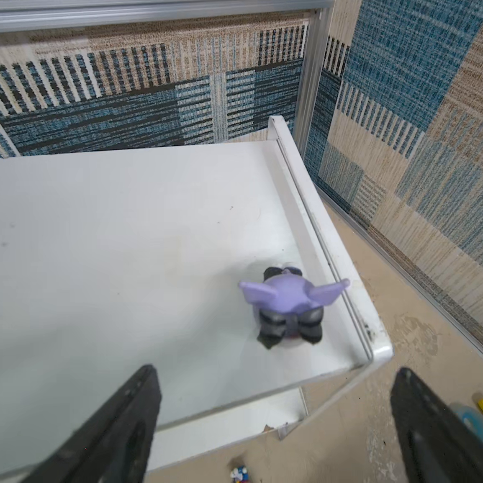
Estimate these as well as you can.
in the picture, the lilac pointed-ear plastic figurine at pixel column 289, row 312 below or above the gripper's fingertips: above
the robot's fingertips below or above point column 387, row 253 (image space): below
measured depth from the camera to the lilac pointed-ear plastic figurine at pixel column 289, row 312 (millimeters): 127
